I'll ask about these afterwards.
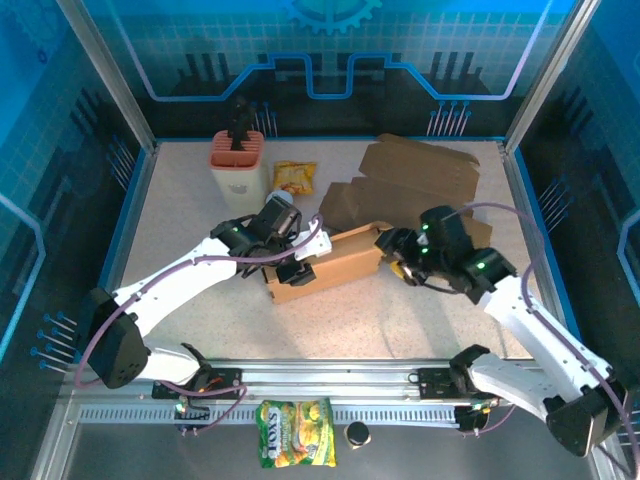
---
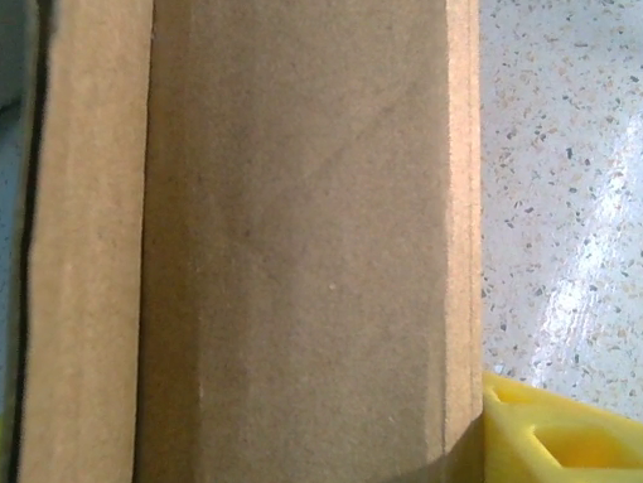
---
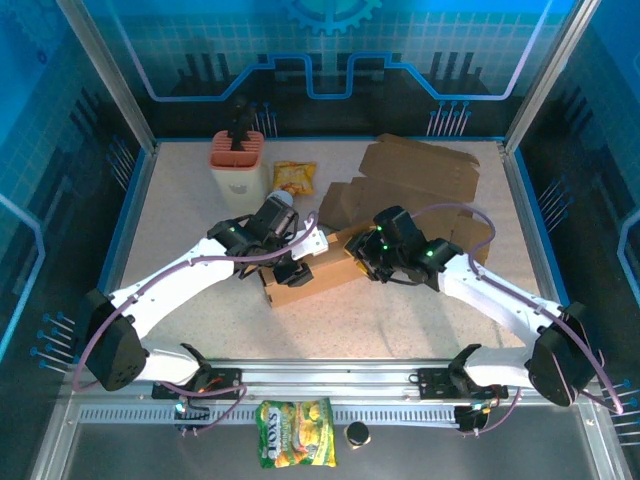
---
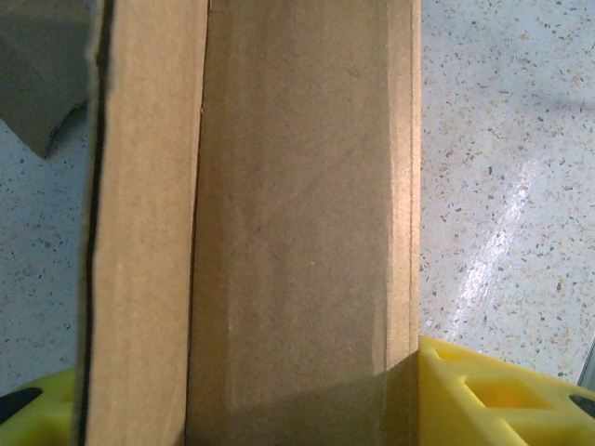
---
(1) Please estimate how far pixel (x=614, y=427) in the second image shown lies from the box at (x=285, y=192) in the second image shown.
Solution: 6cm
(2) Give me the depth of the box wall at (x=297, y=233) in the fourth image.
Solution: 8cm
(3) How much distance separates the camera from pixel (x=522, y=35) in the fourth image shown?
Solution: 24cm
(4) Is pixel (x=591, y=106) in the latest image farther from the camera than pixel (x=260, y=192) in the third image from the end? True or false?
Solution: True
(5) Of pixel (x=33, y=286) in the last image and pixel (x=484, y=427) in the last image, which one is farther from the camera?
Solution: Pixel (x=33, y=286) in the last image
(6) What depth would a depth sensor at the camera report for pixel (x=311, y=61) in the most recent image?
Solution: 8cm
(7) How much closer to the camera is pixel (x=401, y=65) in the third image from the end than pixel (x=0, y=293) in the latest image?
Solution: 18cm
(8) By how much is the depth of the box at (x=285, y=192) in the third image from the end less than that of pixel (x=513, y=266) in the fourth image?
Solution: 17cm
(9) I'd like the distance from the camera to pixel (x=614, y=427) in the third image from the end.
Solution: 7cm
